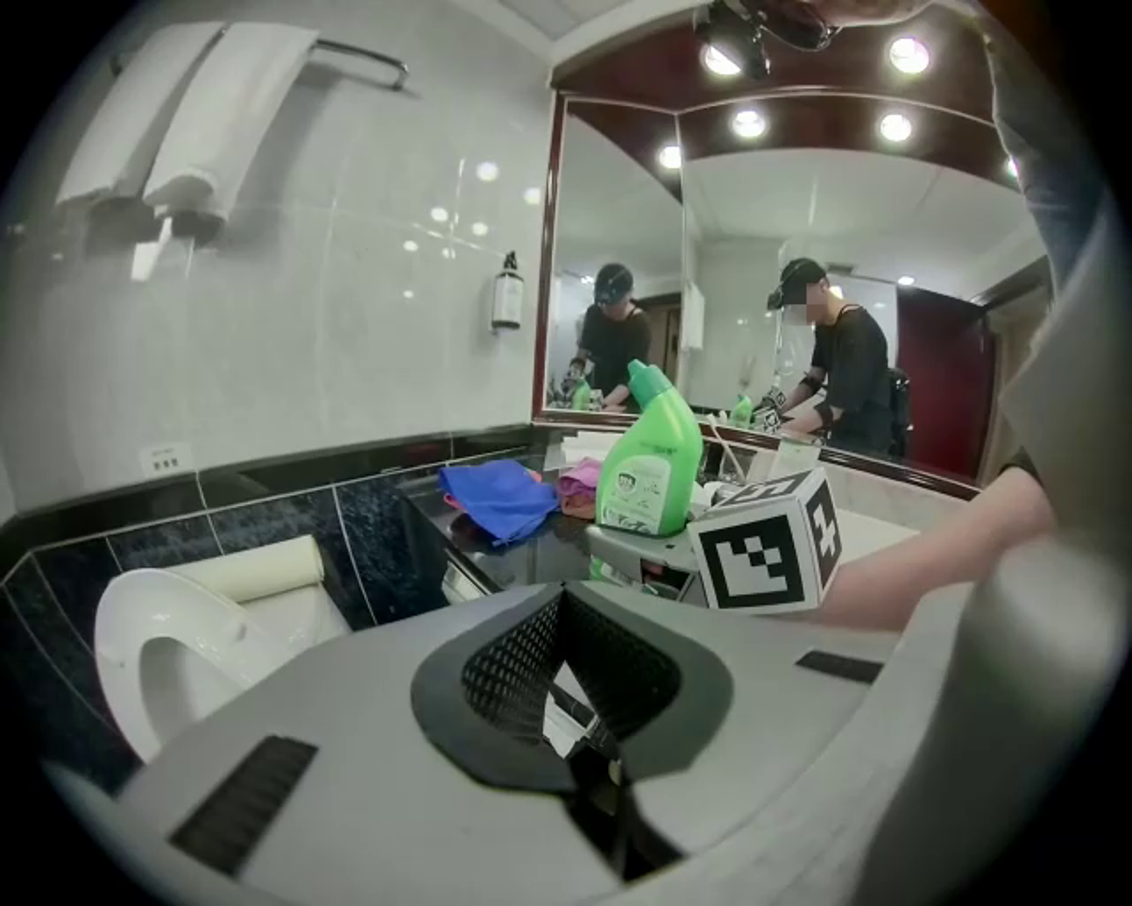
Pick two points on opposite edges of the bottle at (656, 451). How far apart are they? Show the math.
Actual span ≈ 7.0 cm
Endpoints: (616, 442), (699, 462)
Span in pixels = sqrt((699 - 616)^2 + (462 - 442)^2) = 85 px
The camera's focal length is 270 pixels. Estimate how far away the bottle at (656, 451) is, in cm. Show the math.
Depth = focal length * actual span / span in pixels = 270 * 7.0 / 85 = 22.2 cm
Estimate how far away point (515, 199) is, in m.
0.501
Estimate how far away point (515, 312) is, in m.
0.516
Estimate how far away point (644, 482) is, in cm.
21.5
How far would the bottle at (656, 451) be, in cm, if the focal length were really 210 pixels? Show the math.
Depth = focal length * actual span / span in pixels = 210 * 7.0 / 85 = 17.3 cm
